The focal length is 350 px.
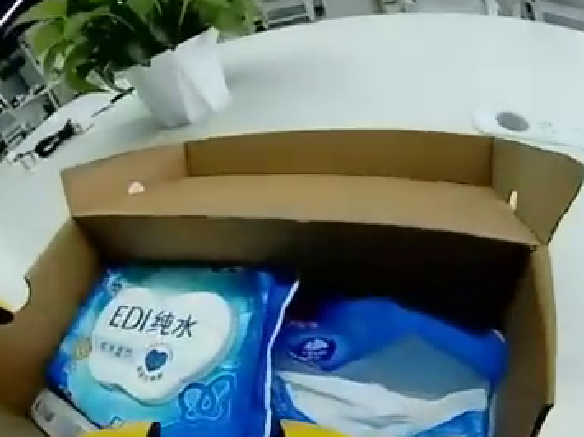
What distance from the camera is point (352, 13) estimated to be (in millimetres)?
2575

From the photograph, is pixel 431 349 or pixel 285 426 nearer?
pixel 285 426

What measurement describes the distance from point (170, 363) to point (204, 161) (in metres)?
0.23

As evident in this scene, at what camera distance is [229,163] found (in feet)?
1.10

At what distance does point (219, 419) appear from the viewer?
0.14m

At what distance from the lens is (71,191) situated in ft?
0.75

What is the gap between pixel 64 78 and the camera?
18.17 inches

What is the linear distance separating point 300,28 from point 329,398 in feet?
2.94

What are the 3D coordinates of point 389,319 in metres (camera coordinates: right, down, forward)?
(0.044, 0.042, 0.145)

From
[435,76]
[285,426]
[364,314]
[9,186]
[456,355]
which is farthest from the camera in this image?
[9,186]

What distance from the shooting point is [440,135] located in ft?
0.84

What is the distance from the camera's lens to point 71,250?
0.725ft

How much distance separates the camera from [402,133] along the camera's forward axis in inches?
10.48

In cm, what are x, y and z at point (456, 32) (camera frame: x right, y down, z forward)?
(35.3, -38.5, 57.6)

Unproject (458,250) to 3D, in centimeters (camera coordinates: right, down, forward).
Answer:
(6.9, 1.0, 13.1)

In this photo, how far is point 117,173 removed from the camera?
0.27 meters

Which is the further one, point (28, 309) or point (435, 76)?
point (435, 76)

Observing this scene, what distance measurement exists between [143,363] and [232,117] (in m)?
0.40

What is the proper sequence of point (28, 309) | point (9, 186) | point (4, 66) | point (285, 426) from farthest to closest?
point (4, 66)
point (9, 186)
point (28, 309)
point (285, 426)

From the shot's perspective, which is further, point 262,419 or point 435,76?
point 435,76

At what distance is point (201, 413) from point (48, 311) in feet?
0.49

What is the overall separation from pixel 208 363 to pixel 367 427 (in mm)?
86

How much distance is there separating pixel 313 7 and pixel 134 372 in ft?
10.37
